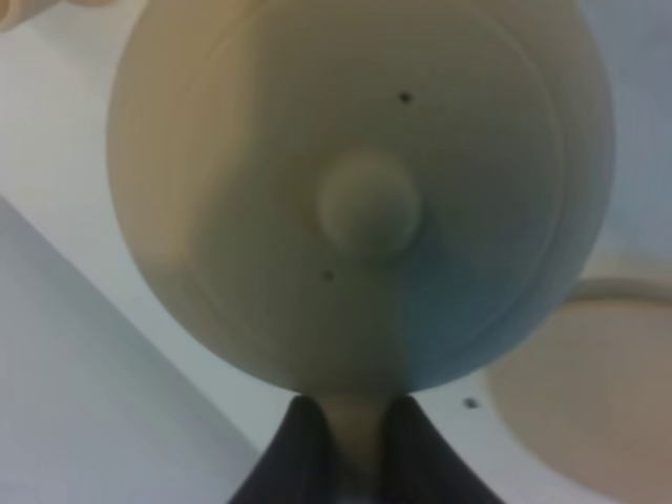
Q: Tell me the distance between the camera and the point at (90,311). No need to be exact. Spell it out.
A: Three hundred ninety-one millimetres
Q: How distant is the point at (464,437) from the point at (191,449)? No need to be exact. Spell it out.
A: One hundred eighty millimetres
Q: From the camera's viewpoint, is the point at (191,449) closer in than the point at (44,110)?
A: No
